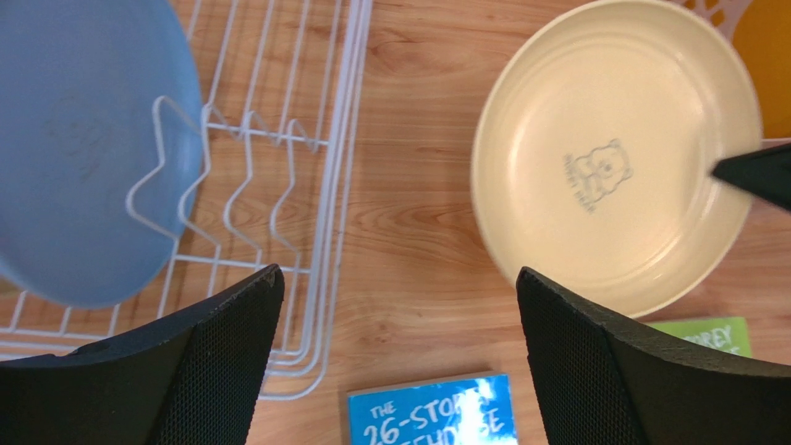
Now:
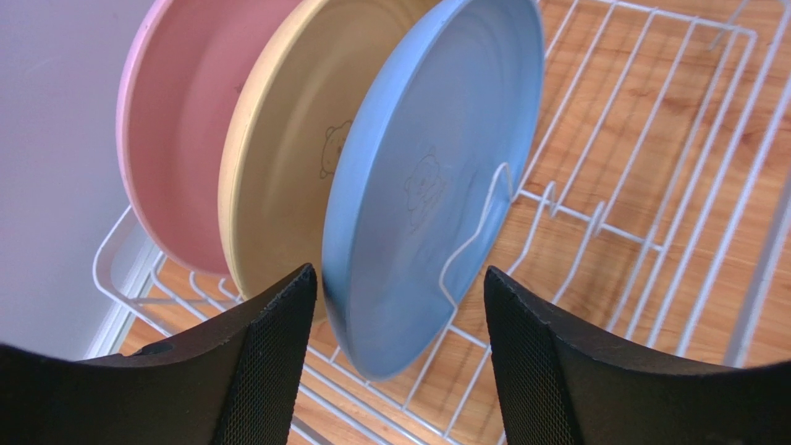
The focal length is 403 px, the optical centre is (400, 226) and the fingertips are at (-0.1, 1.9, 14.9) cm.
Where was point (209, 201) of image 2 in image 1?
out of view
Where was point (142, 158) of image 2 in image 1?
out of view
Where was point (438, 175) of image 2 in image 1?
[94, 118]
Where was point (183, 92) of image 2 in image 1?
out of view
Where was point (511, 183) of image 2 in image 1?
[188, 116]
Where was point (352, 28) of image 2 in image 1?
out of view
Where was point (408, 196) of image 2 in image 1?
[57, 140]
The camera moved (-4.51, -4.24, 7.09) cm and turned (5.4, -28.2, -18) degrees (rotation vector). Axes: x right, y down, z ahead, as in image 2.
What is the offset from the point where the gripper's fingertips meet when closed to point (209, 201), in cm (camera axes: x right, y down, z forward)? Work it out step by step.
Match in image 1: out of view, so can't triangulate
Depth ≈ 23.9 cm
Right of the camera = (x - centre x) * depth / focal length = (209 - 400) * 23.9 / 403 = -11.3 cm
Down from the camera = (y - centre y) * depth / focal length = (201 - 226) * 23.9 / 403 = -1.5 cm
From the fingertips = (right, down, depth) - fingertips = (-11.3, -1.5, 23.9) - (-0.1, 1.9, 14.9) = (-11.2, -3.4, 9.0) cm
Is that point where the fingertips would close? no
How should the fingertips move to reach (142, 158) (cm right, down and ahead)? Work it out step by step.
Match in image 1: out of view, so can't triangulate
Depth ≈ 19.4 cm
Right of the camera ≈ -12.6 cm
Down from the camera ≈ -3.3 cm
From the fingertips = (right, down, depth) - fingertips = (-12.6, -3.3, 19.4) - (-0.1, 1.9, 14.9) = (-12.5, -5.2, 4.5) cm
Is that point where the fingertips would close? no
